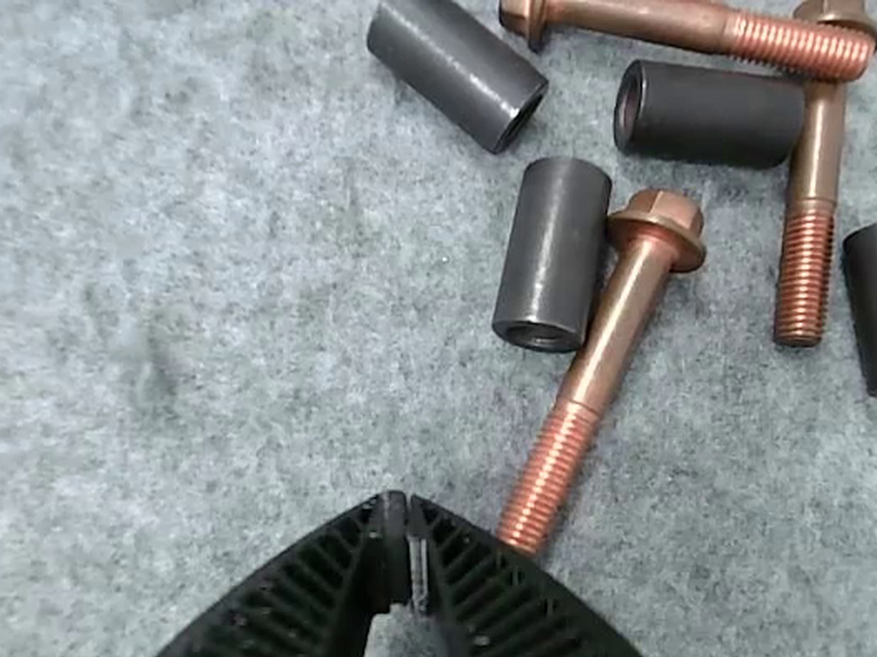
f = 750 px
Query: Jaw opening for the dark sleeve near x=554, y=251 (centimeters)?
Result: 1.8
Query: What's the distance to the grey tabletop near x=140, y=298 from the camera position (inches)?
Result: 5.9
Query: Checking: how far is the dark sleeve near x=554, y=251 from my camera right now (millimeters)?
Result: 138
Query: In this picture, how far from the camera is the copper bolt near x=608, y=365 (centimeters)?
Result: 14.4
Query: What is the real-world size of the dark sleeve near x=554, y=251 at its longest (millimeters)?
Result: 36
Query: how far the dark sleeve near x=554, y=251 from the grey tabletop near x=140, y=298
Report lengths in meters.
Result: 0.081
